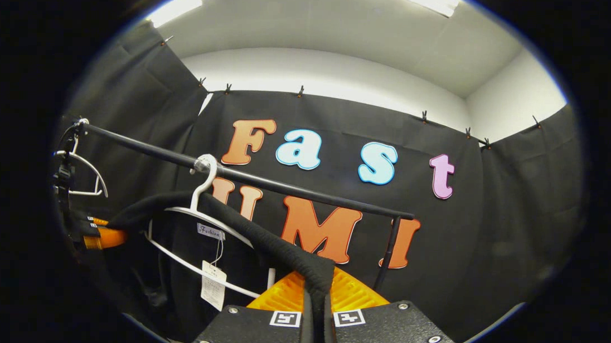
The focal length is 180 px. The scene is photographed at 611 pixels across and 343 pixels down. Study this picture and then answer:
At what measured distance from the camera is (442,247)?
0.715 meters

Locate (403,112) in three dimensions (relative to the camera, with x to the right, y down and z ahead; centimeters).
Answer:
(66.9, -47.8, 103.9)

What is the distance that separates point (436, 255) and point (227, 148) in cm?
144.3

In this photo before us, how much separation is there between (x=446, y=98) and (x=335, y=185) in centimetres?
211.5

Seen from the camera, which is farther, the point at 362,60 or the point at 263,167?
the point at 362,60

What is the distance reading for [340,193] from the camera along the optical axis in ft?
2.846

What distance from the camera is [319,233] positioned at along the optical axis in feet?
2.669

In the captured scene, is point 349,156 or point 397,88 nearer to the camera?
point 349,156

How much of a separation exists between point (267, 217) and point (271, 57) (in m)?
2.049

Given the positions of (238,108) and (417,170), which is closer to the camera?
(417,170)

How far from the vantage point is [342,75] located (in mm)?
1605

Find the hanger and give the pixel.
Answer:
(197, 214)

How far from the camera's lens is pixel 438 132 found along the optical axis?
0.942 m

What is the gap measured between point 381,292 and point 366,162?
82.9 cm

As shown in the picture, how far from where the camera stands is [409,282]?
0.680m

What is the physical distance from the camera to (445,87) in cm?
168.5

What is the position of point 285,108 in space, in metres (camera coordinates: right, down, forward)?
(-0.133, -0.455, 1.071)

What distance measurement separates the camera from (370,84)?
1577 mm
